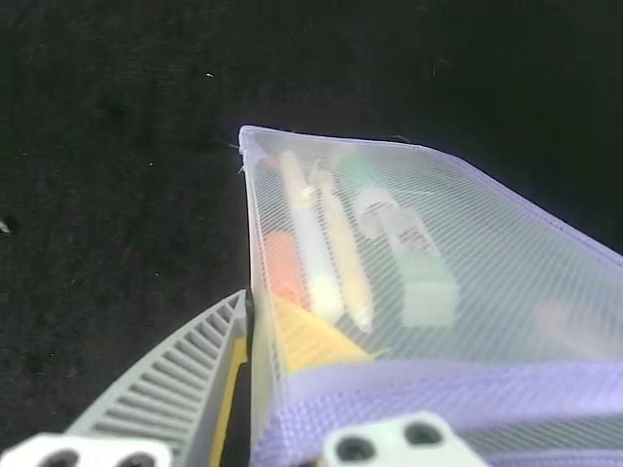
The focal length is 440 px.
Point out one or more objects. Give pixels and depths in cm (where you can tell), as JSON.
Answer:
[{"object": "pale green block", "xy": [428, 293], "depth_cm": 16.4}, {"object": "see-through mesh pouch", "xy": [487, 282]}]

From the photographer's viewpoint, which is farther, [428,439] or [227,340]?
[227,340]

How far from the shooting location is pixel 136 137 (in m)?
0.249

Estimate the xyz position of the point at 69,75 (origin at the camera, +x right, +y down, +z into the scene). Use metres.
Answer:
(-0.125, -0.082, 0.240)

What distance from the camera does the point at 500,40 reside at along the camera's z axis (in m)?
0.264

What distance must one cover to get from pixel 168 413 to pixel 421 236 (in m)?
0.136

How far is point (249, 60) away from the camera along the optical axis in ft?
0.819

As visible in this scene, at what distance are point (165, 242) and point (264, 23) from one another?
136 millimetres

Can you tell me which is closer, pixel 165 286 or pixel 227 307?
pixel 227 307

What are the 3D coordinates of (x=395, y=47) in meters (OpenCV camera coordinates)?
(0.055, -0.104, 0.257)

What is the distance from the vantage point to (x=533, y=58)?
26.8cm

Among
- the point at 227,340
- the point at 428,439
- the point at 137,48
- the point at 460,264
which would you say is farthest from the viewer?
the point at 137,48

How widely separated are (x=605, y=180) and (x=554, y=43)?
0.093 metres

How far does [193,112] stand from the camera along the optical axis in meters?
0.251

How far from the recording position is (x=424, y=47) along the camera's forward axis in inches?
10.20

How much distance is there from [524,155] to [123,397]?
0.274 meters

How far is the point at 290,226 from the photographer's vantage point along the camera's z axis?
170 millimetres

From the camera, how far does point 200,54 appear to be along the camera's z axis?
246 mm
